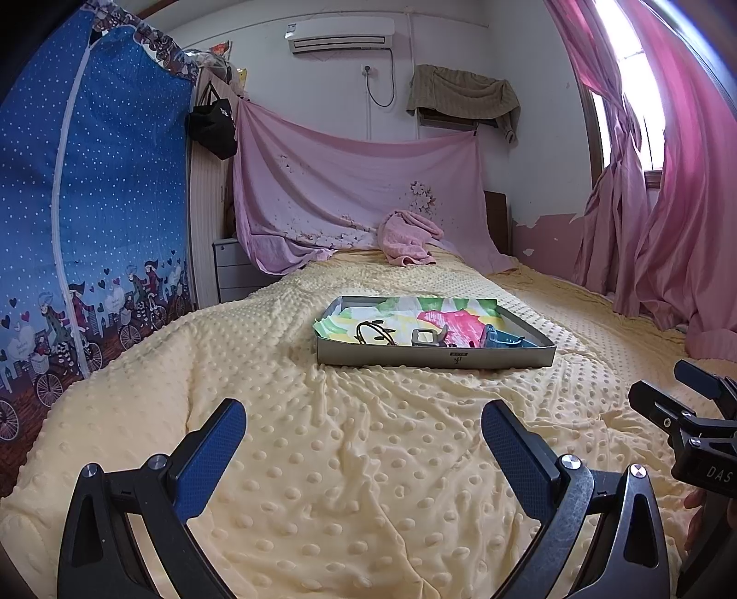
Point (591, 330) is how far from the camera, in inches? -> 25.5 in.
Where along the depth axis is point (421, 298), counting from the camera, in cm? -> 58.4 cm.
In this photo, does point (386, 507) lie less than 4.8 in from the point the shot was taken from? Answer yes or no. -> No.
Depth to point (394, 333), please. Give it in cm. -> 47.5 cm.
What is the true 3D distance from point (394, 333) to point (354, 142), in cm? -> 168.8 cm.
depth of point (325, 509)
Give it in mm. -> 165 mm.
